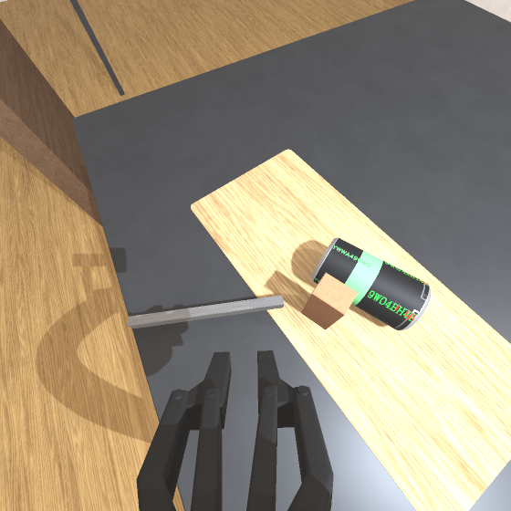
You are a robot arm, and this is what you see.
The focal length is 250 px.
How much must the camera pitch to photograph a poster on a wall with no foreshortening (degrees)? 64
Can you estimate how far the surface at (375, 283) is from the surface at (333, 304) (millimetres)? 71
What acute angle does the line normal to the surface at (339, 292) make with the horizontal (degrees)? 90
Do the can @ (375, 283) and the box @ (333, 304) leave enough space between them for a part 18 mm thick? no
